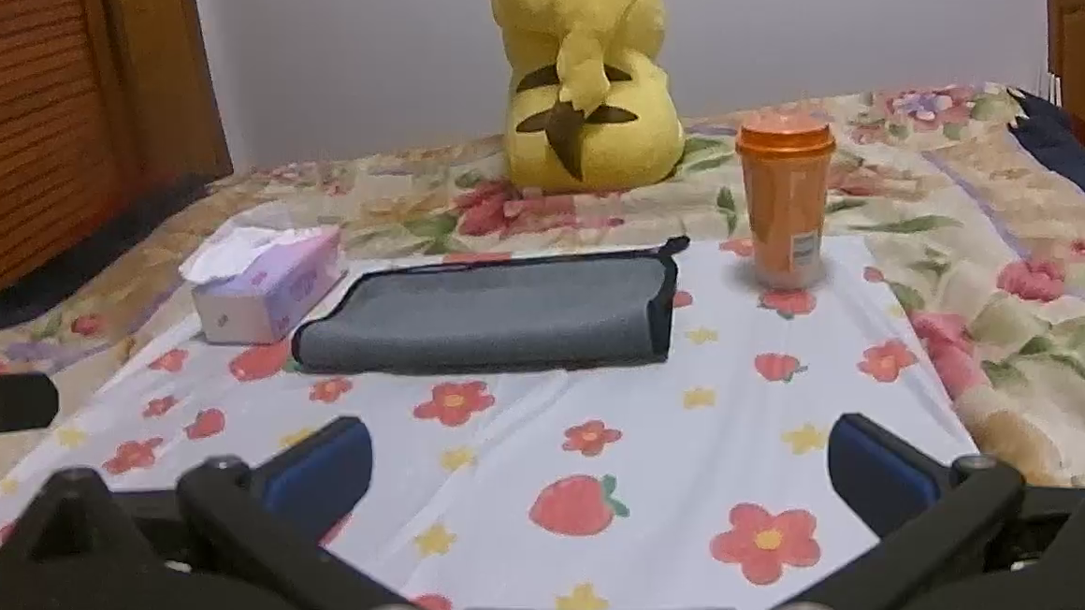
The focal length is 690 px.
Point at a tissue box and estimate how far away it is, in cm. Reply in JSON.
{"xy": [250, 309], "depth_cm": 55.2}
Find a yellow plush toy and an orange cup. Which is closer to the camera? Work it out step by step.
Yellow plush toy: at (577, 5), depth: about 78.6 cm
Orange cup: at (785, 149), depth: about 50.9 cm
Comparison: 50.9 < 78.6
Closer to the camera: orange cup
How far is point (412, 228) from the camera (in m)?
0.857
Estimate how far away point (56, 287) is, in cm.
69.1
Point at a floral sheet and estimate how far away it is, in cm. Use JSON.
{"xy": [1076, 352], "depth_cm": 42.9}
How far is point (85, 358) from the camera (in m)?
0.571
